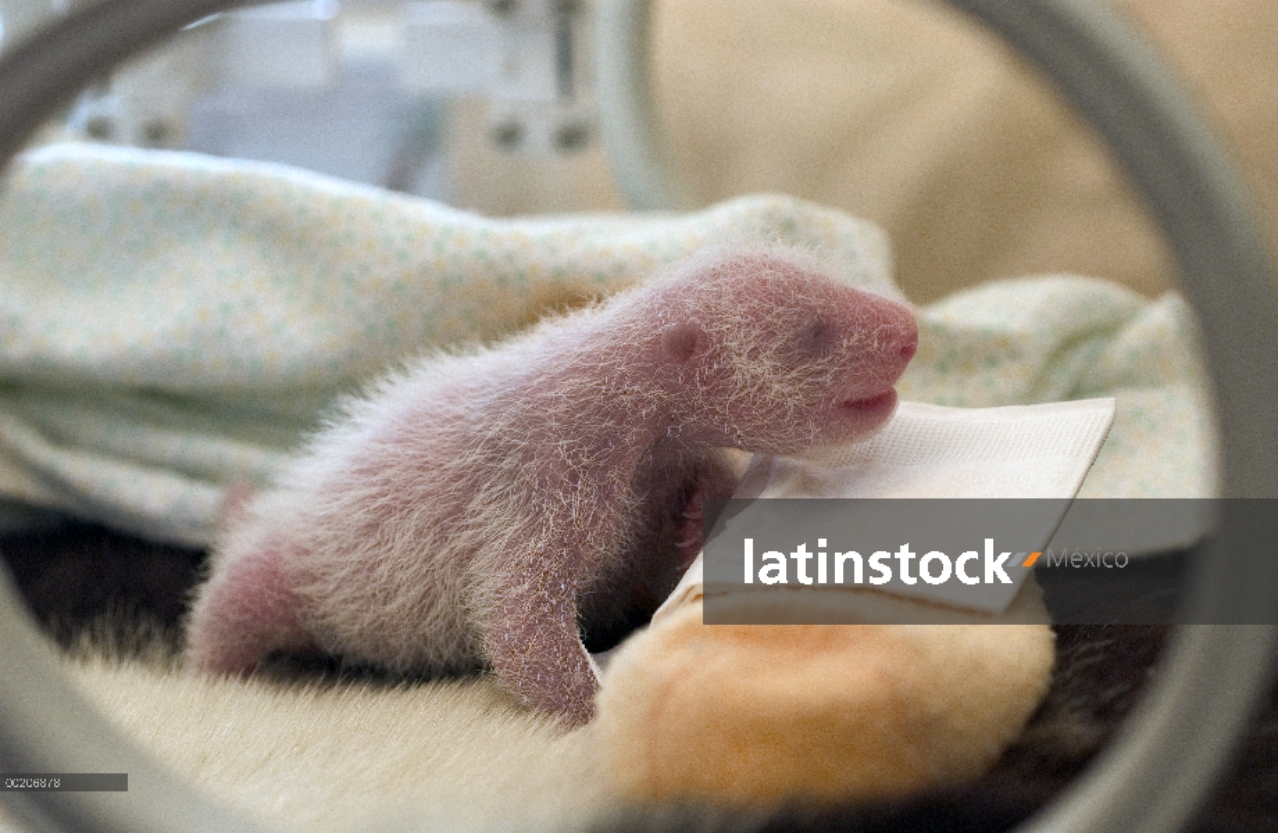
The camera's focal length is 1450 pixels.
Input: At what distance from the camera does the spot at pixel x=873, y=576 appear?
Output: 25.6 cm
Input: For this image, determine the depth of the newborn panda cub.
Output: 29.0 cm
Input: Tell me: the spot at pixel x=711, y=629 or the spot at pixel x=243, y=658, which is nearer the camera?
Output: The spot at pixel x=711, y=629
